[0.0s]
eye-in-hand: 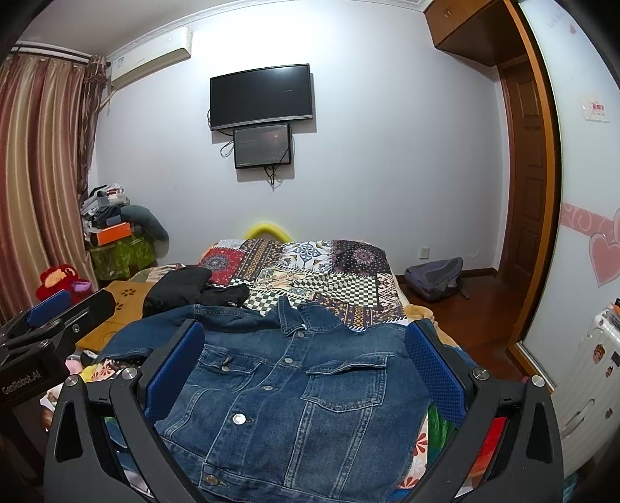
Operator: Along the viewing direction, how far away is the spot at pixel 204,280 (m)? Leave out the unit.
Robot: 0.69
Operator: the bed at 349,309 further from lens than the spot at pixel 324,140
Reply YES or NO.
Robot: NO
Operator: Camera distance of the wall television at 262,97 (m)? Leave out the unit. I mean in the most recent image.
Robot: 1.33
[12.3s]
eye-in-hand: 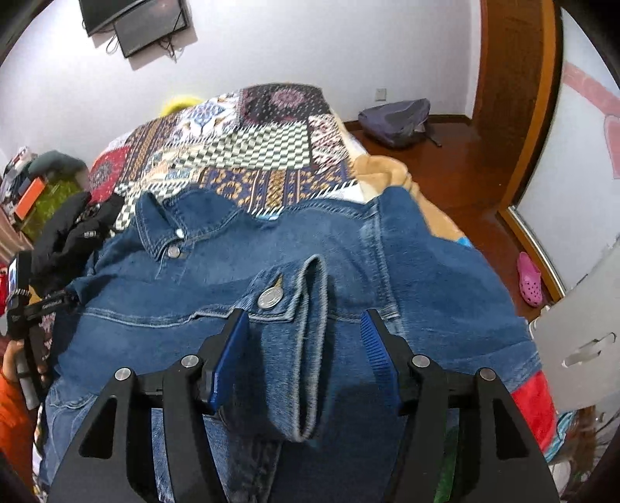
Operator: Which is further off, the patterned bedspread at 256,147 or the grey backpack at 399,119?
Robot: grey backpack
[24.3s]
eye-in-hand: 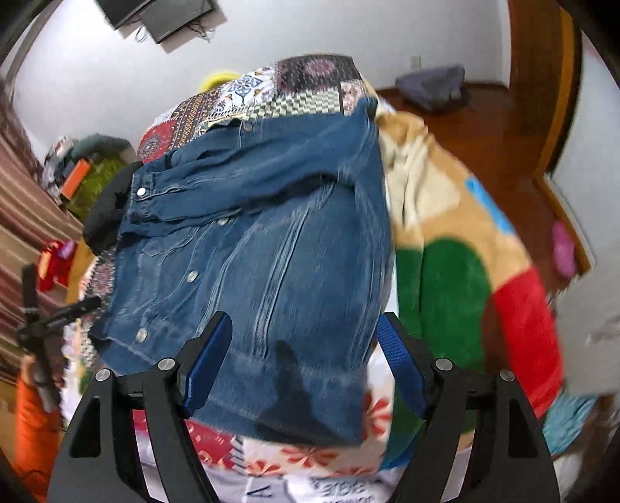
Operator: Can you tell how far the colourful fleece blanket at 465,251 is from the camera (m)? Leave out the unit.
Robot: 0.16
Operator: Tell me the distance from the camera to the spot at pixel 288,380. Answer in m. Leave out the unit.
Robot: 0.13
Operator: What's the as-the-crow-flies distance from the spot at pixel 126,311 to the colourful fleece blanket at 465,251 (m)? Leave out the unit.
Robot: 0.43
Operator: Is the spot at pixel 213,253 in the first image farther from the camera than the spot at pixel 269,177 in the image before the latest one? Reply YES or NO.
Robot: YES
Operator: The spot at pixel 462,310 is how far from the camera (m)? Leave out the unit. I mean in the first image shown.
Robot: 1.37
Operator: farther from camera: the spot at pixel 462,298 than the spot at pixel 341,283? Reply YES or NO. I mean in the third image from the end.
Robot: YES
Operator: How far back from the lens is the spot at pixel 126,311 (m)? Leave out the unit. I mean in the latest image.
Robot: 0.28
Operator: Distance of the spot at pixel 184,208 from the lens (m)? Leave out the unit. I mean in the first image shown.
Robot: 1.68
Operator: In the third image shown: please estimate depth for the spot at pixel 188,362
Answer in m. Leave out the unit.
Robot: 0.07
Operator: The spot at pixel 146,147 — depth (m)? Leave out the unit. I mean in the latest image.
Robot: 0.59
